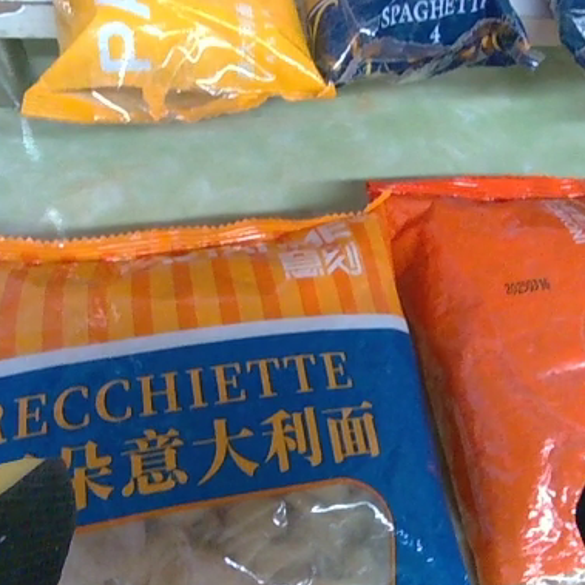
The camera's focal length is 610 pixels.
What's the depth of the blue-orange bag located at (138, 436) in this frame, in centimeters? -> 16.0 centimetres
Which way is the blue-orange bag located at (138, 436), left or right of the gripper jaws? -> left
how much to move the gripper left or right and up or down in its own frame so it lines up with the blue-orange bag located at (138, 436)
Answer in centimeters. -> left 5.1 centimetres, down 4.5 centimetres
